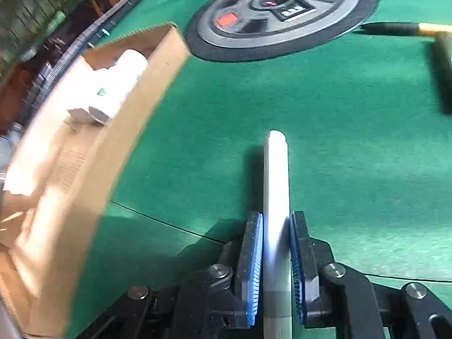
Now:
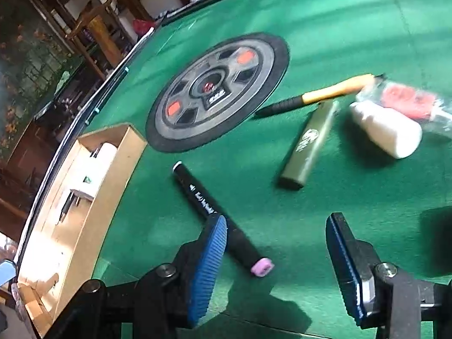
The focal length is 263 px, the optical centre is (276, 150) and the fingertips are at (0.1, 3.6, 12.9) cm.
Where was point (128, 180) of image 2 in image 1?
[163, 93]
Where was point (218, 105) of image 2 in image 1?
[298, 18]
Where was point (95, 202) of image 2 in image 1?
[117, 118]
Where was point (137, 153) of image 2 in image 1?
[177, 60]
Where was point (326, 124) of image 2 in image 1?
out of view
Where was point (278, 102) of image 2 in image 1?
[388, 22]
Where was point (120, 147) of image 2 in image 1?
[156, 51]
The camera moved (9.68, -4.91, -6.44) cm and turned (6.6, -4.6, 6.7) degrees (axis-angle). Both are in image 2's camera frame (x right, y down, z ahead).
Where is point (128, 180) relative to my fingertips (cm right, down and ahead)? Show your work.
Same point in image 1: (163, 93)
Lens distortion: too large to triangulate
Estimated depth ≈ 28.3 cm
Right of the camera ≈ -18.0 cm
Down from the camera ≈ 3.7 cm
Offset = (right, down, depth) - fingertips = (-18.0, 3.7, 28.3) - (0.1, 3.6, 12.9) = (-18.1, 0.1, 15.4) cm
Between the fingers? no
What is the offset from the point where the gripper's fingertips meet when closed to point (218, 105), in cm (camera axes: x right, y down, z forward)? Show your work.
Same point in image 1: (298, 18)
Lens distortion: significant, but it mostly cancels in the depth
With the camera's turn undone = (298, 18) rotated by (-6.6, 4.6, -6.7) degrees = (305, 50)
Parallax in x = 305 - 218 = 87 px
Pixels from centre = 305 - 276 = 29 px
Depth = (focal length · move right - pixels from centre · move ahead) / parallax = (263 · 9.68 - 29 · (-6.44)) / 87 = (2545.84 - (-186.76)) / 87 = 2732.6 / 87 = 31.4 cm
Right of the camera ≈ -7.1 cm
Down from the camera ≈ -5.5 cm
Offset = (right, down, depth) - fingertips = (-7.1, -5.5, 31.4) - (0.1, 3.6, 12.9) = (-7.2, -9.1, 18.5) cm
Between the fingers? no
